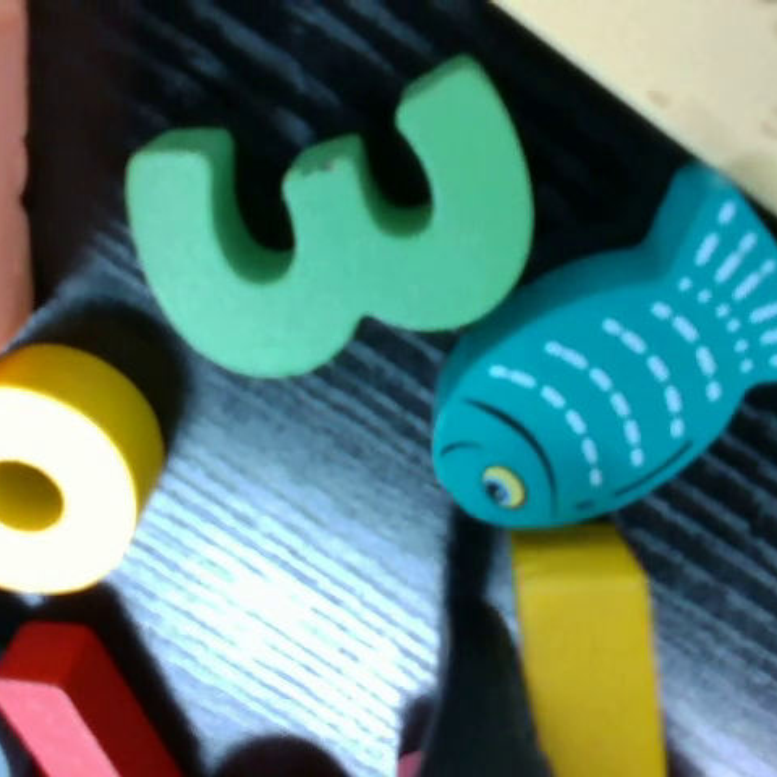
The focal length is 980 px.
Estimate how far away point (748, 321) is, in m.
0.084
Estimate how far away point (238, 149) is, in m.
0.095
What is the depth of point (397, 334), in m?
0.101
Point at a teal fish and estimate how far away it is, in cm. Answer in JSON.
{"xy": [604, 376], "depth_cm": 8.8}
